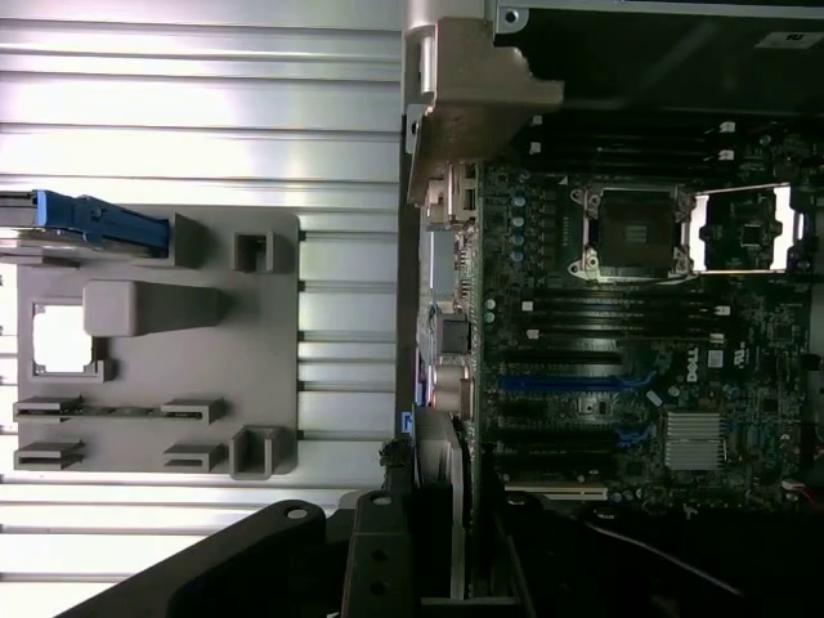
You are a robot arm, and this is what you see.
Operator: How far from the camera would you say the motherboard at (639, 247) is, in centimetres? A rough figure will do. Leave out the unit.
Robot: 38
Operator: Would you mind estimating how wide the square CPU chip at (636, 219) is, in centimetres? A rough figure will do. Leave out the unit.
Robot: 6
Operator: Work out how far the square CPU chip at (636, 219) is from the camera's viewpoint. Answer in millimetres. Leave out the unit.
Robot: 383
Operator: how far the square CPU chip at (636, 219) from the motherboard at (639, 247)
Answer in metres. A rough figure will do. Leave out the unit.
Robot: 0.02
